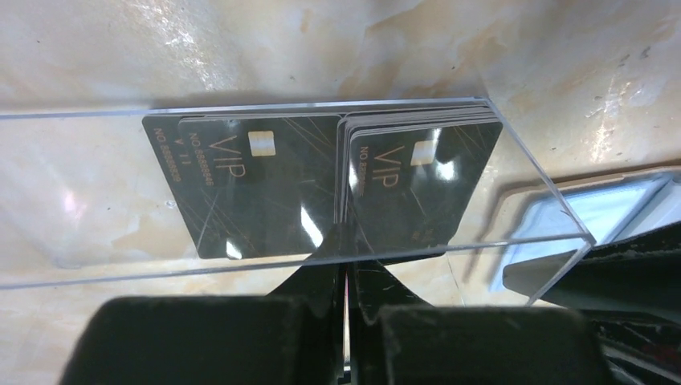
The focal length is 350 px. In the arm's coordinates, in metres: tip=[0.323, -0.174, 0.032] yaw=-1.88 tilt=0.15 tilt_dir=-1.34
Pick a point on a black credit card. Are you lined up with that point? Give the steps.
Black credit card: pixel (417, 168)
Where the gripper would land: (341, 205)
Error right in the image ≈ 0.028 m
Error up in the image ≈ 0.032 m
Image right, in the arm's axes = (cos(yaw), sin(yaw)) = (cos(-1.88), sin(-1.88)) = (-0.304, -0.953)
Image up, in the arm's axes = (-sin(yaw), cos(yaw)) = (0.953, -0.304)
Move = error right * image right + error up * image up = 0.028 * (-0.304, -0.953) + 0.032 * (0.953, -0.304) = (0.022, -0.036) m
New position = tip + move = (0.323, -0.174) + (0.022, -0.036) = (0.345, -0.210) m
Length of the move = sqrt(0.022^2 + (-0.036)^2) = 0.042 m
Lined up (within 0.02 m)? 0.042 >= 0.02, so no
